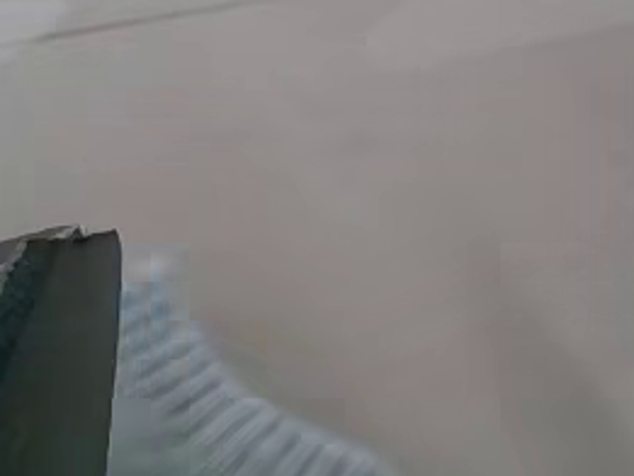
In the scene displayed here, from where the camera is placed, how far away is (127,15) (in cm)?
26.6

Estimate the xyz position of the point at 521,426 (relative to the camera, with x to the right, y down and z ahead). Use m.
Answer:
(0.036, 0.033, 0.171)

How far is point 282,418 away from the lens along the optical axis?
0.522 feet

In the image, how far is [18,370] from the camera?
0.227ft

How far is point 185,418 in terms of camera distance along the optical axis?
15.8cm

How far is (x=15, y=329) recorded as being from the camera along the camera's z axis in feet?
0.231

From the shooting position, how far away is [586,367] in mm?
178

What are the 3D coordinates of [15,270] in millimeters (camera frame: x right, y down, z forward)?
(-23, 3, 76)

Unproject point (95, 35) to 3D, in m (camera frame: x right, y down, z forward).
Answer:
(-0.060, -0.055, 0.259)

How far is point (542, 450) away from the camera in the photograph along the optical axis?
0.549 feet

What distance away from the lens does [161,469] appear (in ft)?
0.503

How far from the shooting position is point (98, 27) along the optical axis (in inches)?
10.32
